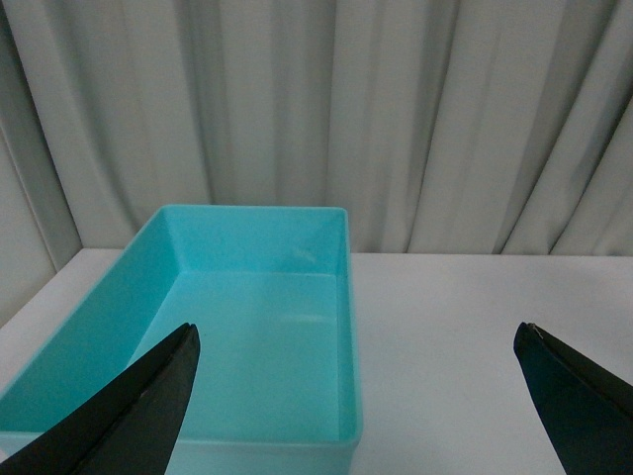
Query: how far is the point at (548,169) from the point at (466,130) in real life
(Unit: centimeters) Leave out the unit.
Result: 13.6
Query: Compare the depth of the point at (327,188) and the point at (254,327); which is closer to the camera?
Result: point at (254,327)
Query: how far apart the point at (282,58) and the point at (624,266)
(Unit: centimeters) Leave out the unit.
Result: 57.7
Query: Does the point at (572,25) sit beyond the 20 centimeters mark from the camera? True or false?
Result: True
